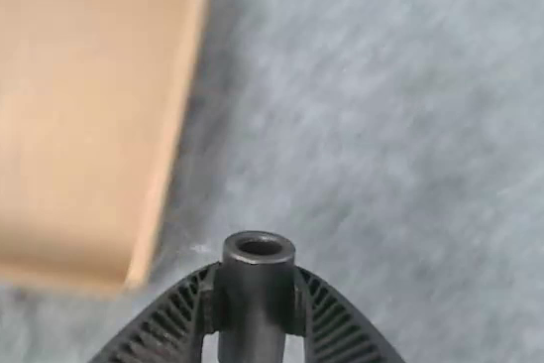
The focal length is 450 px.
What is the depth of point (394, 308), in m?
0.21
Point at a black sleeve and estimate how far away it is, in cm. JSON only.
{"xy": [256, 310], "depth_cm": 11.0}
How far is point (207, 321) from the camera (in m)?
0.11
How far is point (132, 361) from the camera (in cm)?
8.8
